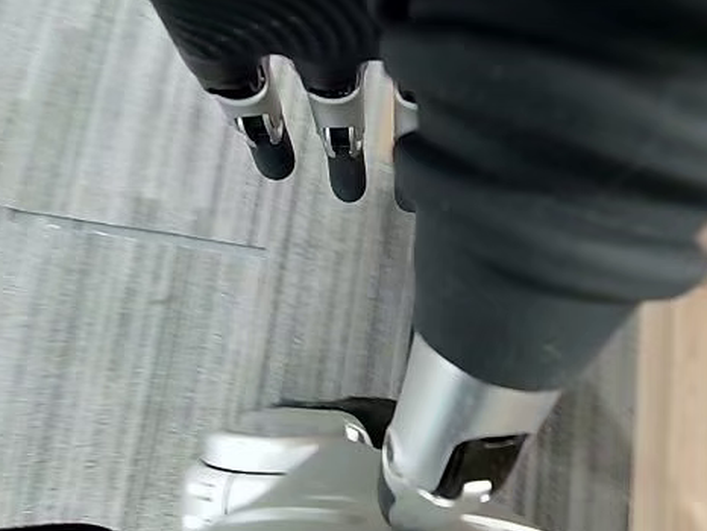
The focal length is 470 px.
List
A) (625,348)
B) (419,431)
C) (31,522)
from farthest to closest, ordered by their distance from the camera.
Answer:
(625,348) → (31,522) → (419,431)

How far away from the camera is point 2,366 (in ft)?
1.847

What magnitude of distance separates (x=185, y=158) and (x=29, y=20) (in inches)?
10.63

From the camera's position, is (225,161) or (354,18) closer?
(354,18)

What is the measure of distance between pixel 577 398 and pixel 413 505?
58.6 cm

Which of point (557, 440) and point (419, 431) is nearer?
point (419, 431)

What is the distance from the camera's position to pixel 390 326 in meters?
0.603

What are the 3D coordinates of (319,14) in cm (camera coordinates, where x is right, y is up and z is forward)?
(-0.6, 4.3, 8.6)

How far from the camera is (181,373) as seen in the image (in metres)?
0.574

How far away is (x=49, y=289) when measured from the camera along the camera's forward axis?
0.588 m

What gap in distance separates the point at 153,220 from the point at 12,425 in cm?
28.3

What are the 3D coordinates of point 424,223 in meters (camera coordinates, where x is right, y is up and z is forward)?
(0.011, 0.006, 0.071)

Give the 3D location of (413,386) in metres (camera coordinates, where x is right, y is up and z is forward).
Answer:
(0.011, -0.022, 0.084)

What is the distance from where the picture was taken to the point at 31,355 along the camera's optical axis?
56.8 centimetres

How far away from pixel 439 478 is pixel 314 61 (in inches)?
3.48

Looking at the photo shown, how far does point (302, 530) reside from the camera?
109 millimetres

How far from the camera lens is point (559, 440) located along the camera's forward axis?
0.583 meters

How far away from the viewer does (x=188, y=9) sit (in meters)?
0.090

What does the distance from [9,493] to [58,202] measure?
341mm

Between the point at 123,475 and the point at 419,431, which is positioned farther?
the point at 123,475

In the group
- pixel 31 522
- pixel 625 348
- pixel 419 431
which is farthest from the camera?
pixel 625 348

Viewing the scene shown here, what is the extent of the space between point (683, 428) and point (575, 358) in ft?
2.024

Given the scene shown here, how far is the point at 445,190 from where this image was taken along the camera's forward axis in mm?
63
